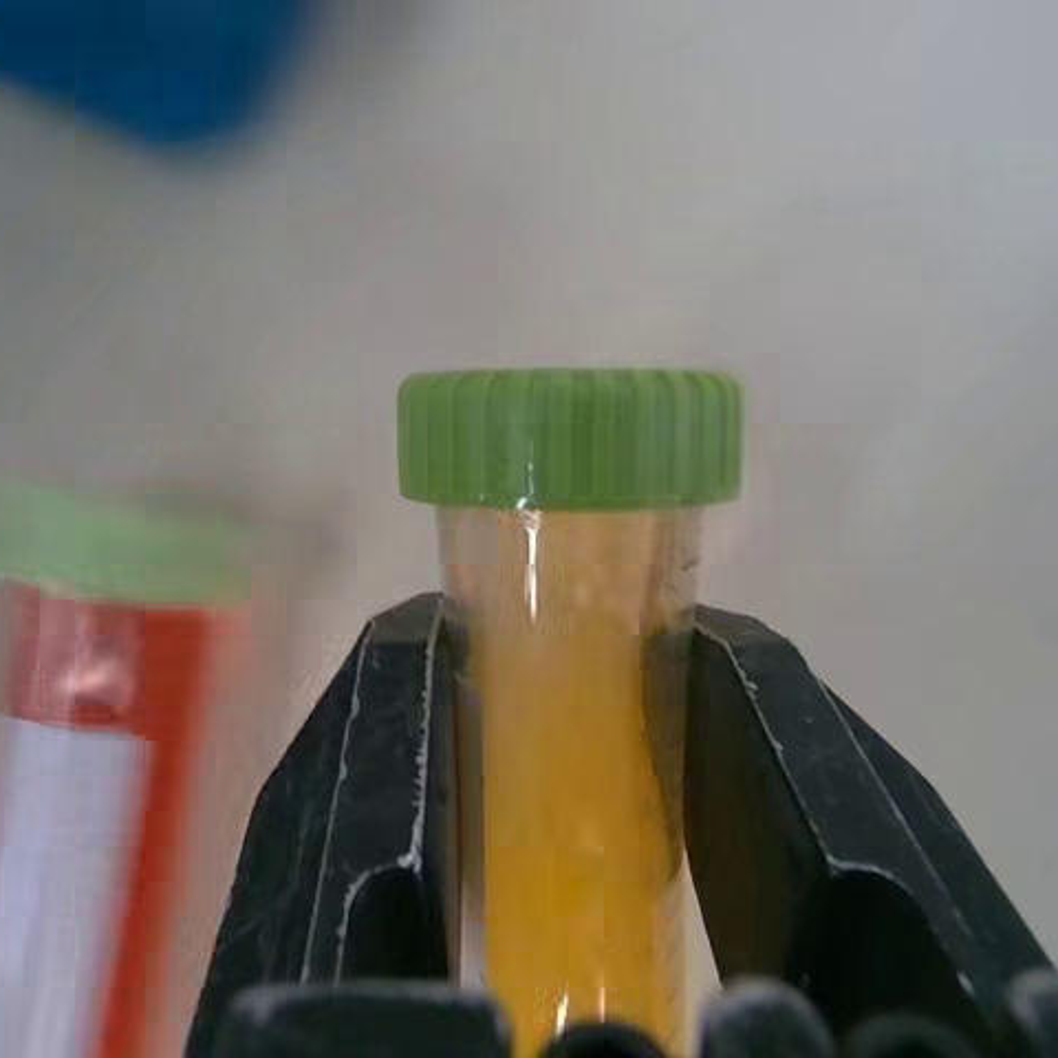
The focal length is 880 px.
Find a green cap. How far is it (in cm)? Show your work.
Position in the image: (490, 439)
Edge pixels: (570, 371), (570, 508)
Span in pixels = 508 - 371 = 137 px
Real span ≈ 1.2 cm
Depth = focal length · real span / span in pixels = 880 · 1.2 / 137 = 7.7 cm
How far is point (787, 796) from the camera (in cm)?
6.3
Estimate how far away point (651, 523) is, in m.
0.08
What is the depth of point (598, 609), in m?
0.08
